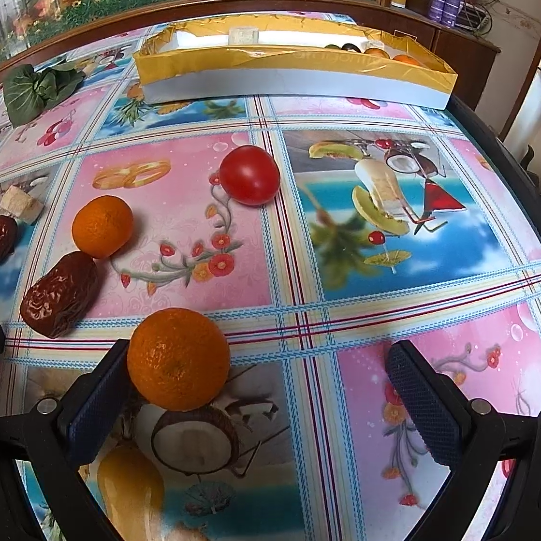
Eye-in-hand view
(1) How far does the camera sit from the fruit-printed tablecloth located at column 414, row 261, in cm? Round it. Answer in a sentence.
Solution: Relative to the camera, the fruit-printed tablecloth located at column 414, row 261 sits at a depth of 14 centimetres.
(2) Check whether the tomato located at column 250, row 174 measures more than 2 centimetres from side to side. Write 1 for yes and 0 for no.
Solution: 1
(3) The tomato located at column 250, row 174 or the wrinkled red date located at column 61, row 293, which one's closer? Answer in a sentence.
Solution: Between the wrinkled red date located at column 61, row 293 and the tomato located at column 250, row 174, the lens is nearest to the wrinkled red date.
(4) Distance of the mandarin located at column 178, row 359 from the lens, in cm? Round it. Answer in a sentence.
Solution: From where the picture was taken, the mandarin located at column 178, row 359 is about 8 centimetres away.
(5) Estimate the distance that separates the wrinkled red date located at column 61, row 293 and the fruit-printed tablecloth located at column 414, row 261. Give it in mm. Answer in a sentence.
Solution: The distance separating the wrinkled red date located at column 61, row 293 and the fruit-printed tablecloth located at column 414, row 261 is roughly 167 millimetres.
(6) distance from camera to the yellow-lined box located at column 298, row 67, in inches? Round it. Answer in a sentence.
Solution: The camera sees the yellow-lined box located at column 298, row 67 at a depth of 8 inches.
